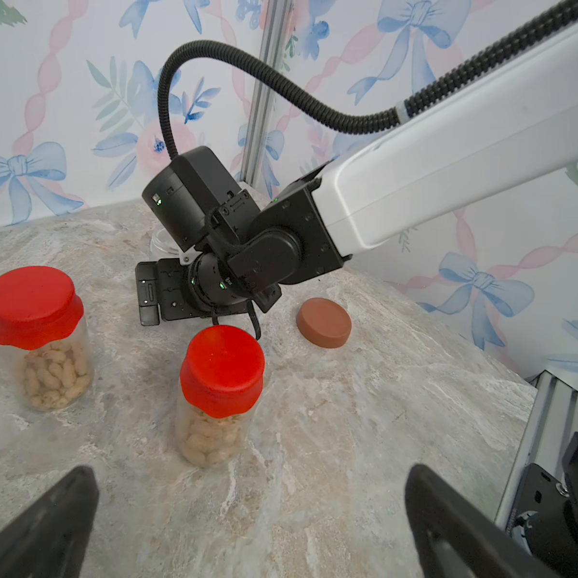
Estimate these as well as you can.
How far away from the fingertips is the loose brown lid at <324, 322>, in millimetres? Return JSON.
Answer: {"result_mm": 397}
